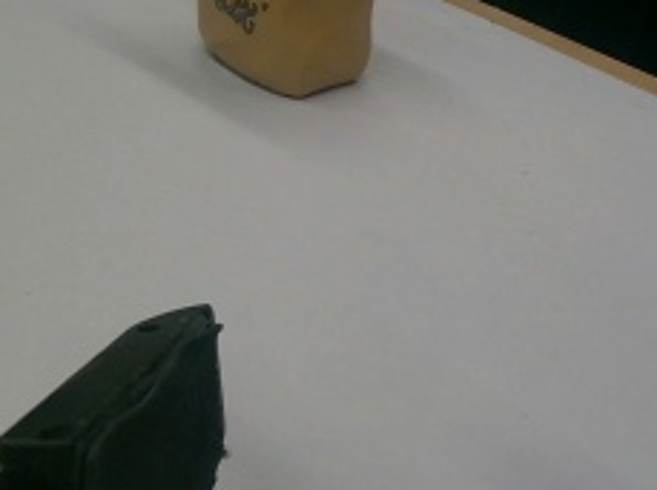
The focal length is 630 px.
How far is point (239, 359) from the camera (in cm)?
17.4
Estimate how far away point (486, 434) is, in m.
0.172
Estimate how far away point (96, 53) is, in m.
0.289
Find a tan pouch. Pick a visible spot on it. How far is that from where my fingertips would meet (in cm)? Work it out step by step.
Where the fingertips would meet: at (469, 331), depth: about 11.2 cm
Tan pouch: at (291, 15), depth: about 26.7 cm
Ahead = object depth - fingertip depth = 26.7 - 11.2 = 15.5 cm
Right of the fingertips: about -6.4 cm
Down from the fingertips: about -12.7 cm
Total distance = sqrt(ahead^2 + right^2 + down^2) = sqrt(15.5^2 + (-6.4)^2 + (-12.7)^2) = 21.0 cm
